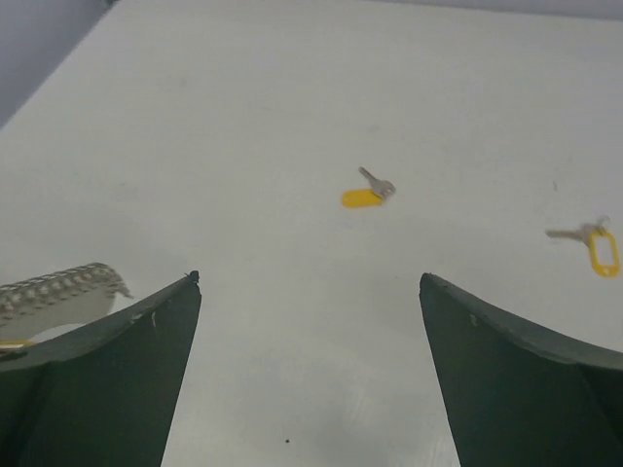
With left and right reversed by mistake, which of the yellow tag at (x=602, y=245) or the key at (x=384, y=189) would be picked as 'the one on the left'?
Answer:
the yellow tag
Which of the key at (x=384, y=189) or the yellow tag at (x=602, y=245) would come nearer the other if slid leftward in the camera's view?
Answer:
the yellow tag
